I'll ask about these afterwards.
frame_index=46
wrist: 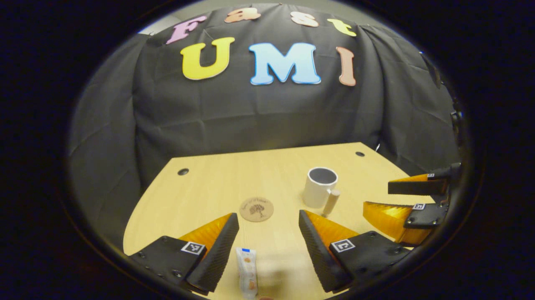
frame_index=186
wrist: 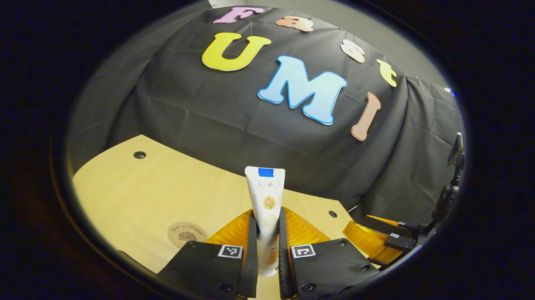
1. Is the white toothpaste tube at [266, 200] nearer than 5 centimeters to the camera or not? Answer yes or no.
no
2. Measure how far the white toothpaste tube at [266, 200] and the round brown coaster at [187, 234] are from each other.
approx. 30.1 centimeters
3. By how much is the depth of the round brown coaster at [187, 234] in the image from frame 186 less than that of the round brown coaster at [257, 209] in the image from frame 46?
11.9 centimeters
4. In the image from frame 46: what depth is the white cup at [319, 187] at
approx. 30.1 centimeters
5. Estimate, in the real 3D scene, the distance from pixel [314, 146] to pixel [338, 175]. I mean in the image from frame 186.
approx. 30.9 centimeters
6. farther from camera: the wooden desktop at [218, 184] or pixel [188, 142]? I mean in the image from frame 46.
pixel [188, 142]
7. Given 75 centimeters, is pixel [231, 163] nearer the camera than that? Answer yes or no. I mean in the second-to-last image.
yes
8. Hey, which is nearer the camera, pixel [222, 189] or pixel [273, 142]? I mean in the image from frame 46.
pixel [222, 189]
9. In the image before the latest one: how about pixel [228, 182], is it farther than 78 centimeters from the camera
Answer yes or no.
no
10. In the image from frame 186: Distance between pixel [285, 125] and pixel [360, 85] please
approx. 61.3 centimeters
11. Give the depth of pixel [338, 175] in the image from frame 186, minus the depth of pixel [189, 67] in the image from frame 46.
30.4 centimeters
